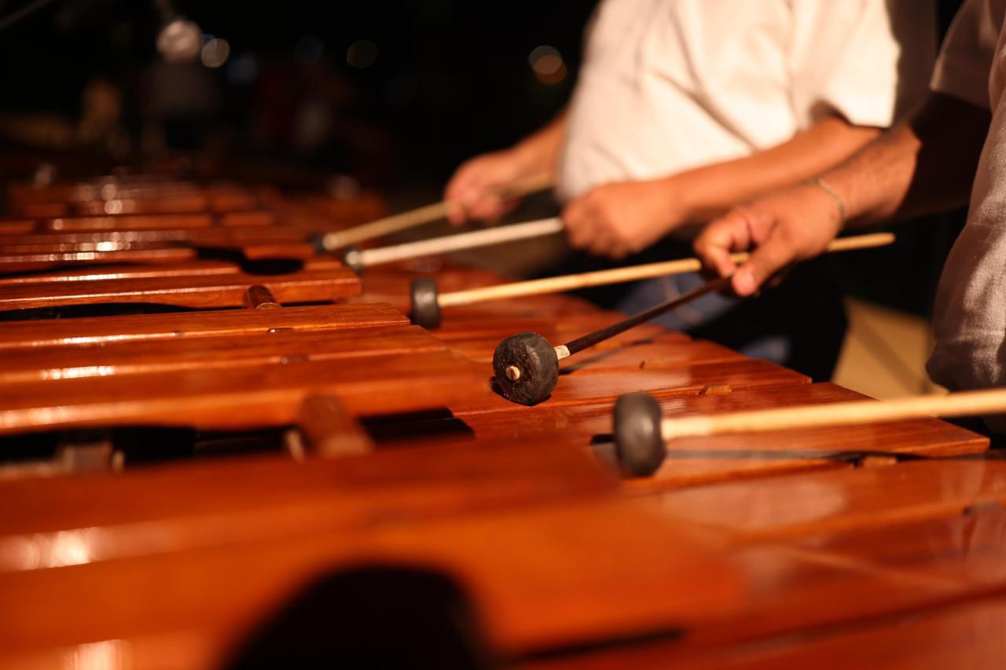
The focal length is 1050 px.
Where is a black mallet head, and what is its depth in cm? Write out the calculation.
Position in the image: (638, 434)
Endpoints: (636, 393), (641, 476)
Size in pixels = sqrt((641 - 636)^2 + (476 - 393)^2) = 83 px
Physical size: about 4.5 cm
Depth = focal length * physical size / size in pixels = 1050 * 4.5 / 83 = 56.9 cm
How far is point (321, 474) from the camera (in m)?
0.47
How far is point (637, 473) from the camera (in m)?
0.58
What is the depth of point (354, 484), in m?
0.47
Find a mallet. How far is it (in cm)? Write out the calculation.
Position in the image: (582, 280)
Endpoints: (413, 305), (893, 236)
Size in pixels = sqrt((893 - 413)^2 + (305 - 236)^2) = 485 px
Physical size: about 39.1 cm
Depth = focal length * physical size / size in pixels = 1050 * 39.1 / 485 = 84.6 cm
